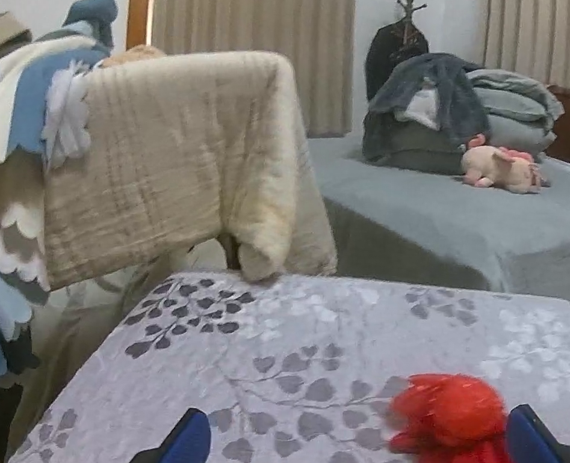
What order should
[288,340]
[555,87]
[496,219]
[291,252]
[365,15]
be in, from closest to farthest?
[288,340] → [291,252] → [496,219] → [555,87] → [365,15]

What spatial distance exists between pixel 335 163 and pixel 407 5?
1.995 metres

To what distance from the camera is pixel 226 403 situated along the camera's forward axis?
28.0 cm

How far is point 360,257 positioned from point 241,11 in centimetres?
204.0

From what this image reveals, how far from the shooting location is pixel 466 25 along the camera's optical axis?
102.36 inches

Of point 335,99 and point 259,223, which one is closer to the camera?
point 259,223

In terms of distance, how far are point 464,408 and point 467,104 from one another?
139.0 cm

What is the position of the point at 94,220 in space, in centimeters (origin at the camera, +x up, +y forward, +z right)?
(2.5, 44.2, -25.2)

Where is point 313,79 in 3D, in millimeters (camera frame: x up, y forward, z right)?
(1130, 2556, 161)

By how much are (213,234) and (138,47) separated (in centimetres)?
41.7

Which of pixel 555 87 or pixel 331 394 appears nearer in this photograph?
pixel 331 394

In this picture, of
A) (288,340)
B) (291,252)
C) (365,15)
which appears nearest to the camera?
(288,340)

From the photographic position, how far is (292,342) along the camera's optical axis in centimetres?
35.2

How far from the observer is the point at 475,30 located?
251.5 centimetres

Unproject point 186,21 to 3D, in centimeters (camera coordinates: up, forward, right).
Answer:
(136.5, 204.2, -68.3)

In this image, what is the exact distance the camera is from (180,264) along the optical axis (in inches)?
21.11

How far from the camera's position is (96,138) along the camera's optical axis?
1.345 ft

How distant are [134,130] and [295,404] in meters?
0.370

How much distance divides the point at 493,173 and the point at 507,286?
2.083 ft

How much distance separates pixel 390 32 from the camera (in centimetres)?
257.8

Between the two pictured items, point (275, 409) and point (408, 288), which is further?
point (408, 288)

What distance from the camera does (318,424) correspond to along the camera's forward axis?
25.4 cm

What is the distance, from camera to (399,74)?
4.577ft
